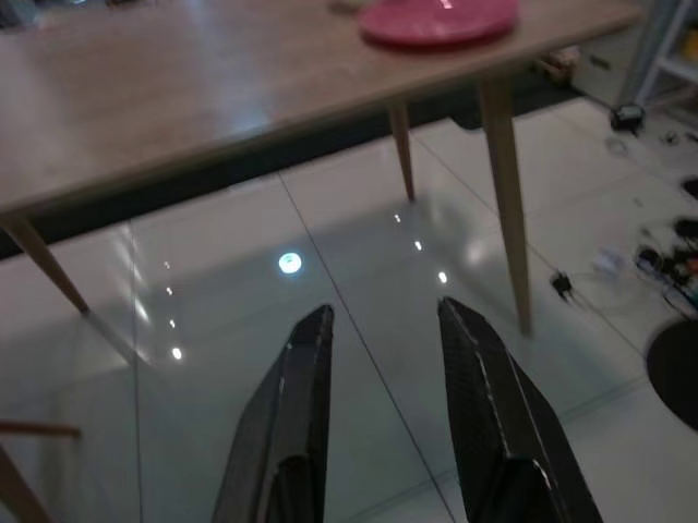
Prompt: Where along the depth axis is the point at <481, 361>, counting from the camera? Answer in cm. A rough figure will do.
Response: 8 cm

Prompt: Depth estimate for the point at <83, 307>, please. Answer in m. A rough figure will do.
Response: 1.22 m

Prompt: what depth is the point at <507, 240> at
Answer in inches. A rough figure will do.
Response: 34 in

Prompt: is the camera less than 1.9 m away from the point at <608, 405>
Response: yes

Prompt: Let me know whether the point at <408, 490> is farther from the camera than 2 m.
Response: no

